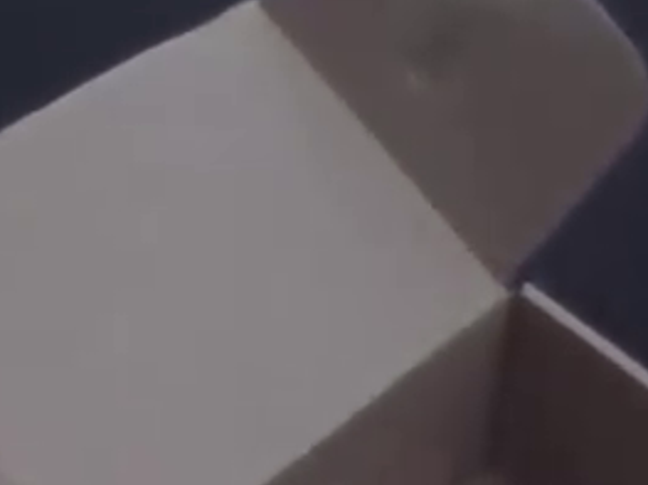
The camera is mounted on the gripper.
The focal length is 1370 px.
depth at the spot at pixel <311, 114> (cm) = 41.3
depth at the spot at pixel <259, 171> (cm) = 40.0
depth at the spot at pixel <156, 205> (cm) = 38.6
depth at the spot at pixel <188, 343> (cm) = 37.3
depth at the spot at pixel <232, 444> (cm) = 36.5
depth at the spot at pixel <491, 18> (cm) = 39.0
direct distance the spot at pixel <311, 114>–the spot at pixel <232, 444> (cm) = 10.7
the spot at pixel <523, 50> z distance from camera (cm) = 38.6
